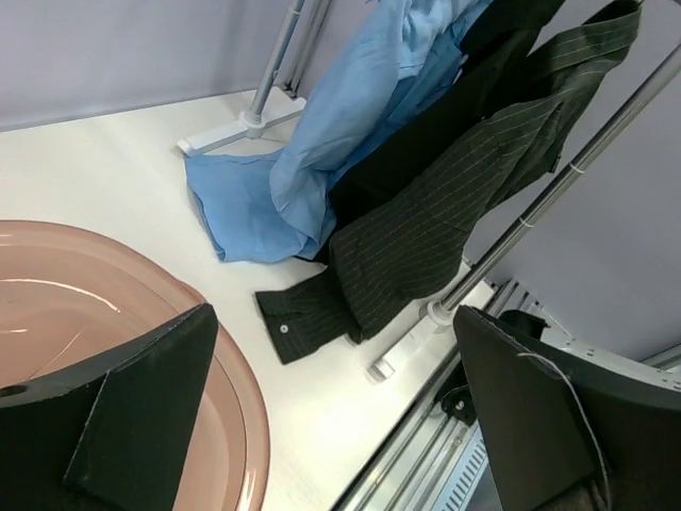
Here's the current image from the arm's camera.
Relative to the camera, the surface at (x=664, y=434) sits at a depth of 54 millimeters.
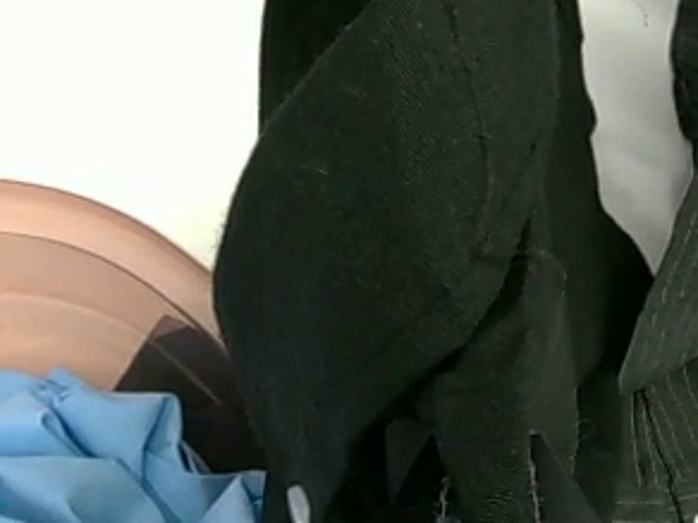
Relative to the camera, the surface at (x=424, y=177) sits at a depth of 119 millimeters.
